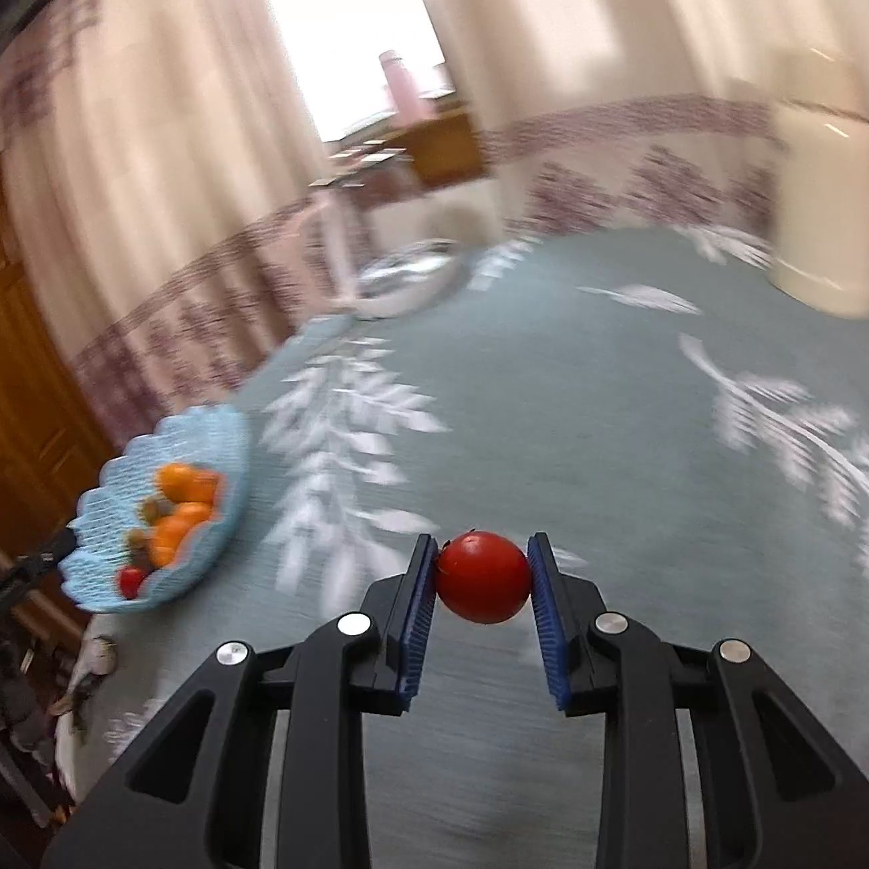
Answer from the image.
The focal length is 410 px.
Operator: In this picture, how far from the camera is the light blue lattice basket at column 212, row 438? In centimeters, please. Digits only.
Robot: 31.9
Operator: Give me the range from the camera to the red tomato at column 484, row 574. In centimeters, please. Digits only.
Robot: 10.8
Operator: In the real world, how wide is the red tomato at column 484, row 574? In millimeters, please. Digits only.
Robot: 28
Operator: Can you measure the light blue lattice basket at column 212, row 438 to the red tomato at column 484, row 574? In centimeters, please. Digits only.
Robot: 32.7
